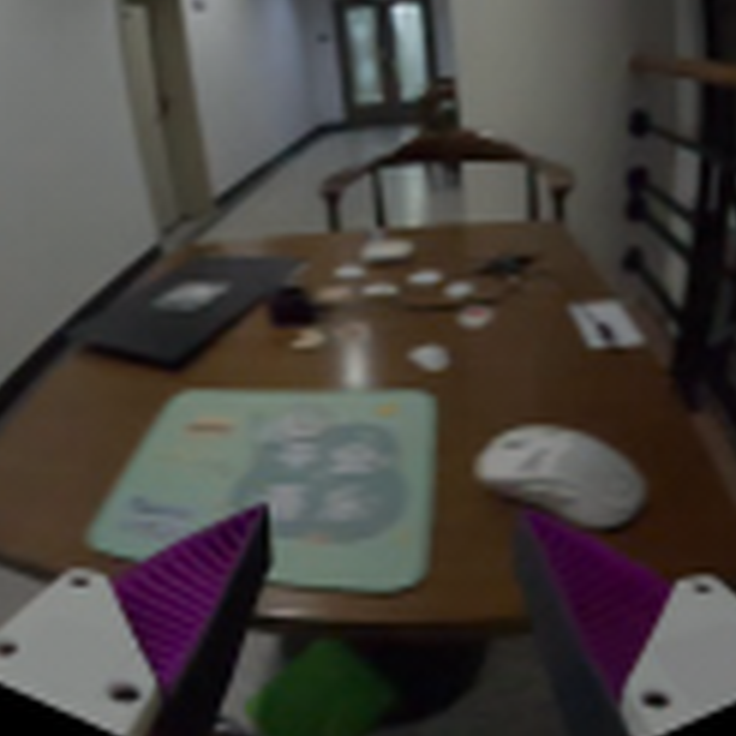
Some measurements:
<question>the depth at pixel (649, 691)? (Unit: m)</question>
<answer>Approximately 0.066 m.</answer>
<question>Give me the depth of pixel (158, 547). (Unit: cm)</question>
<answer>About 34.6 cm from the camera.</answer>
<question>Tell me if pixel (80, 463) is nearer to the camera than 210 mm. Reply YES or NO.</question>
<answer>NO</answer>
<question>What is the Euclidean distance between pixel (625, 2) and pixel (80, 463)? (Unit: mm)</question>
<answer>1827 mm</answer>
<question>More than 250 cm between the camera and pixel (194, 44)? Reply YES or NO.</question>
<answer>YES</answer>
